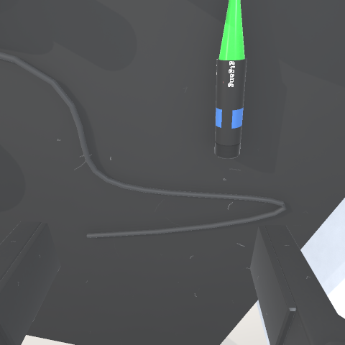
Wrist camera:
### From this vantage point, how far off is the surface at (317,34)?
About 0.160 meters.

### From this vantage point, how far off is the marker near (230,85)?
About 0.160 meters.

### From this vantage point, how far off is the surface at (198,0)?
About 0.155 meters.

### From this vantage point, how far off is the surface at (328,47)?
About 0.164 meters.

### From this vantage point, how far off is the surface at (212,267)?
About 0.264 meters.

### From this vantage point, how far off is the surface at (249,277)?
About 0.270 meters.

